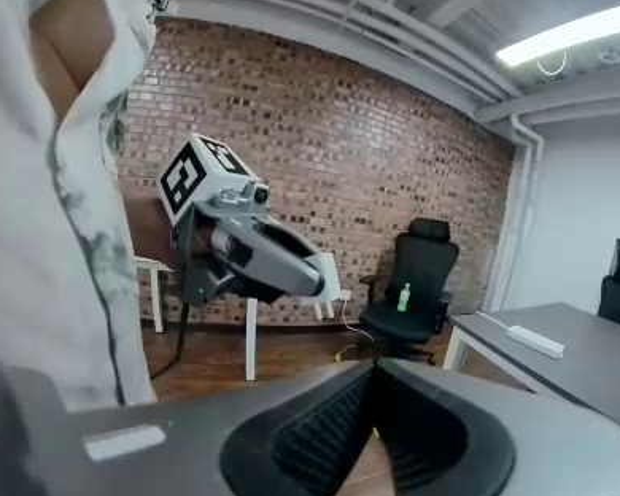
(1) Which sits further from the lens, the spot at (261, 255) or the spot at (360, 213)?
A: the spot at (360, 213) B: the spot at (261, 255)
Solution: A: the spot at (360, 213)
(2) Compute the depth of the brick wall near (342, 162) in camera coordinates.
A: 7.72m B: 1.77m C: 3.69m
Solution: B: 1.77m
(3) Is the spot at (256, 32) or is the spot at (461, 291) the farther one from the camera?
A: the spot at (461, 291) B: the spot at (256, 32)
Solution: A: the spot at (461, 291)
(4) Checking: how far is the spot at (430, 213) from my camera right now?
A: 3.81m B: 1.99m
Solution: B: 1.99m
(5) Estimate the distance that separates the spot at (261, 255) and the brick wall near (342, 162).
A: 1.20m B: 0.84m C: 1.73m D: 0.58m
Solution: C: 1.73m
(6) the depth at the spot at (234, 323)?
A: 2.77m B: 1.90m C: 1.30m D: 0.89m
Solution: B: 1.90m
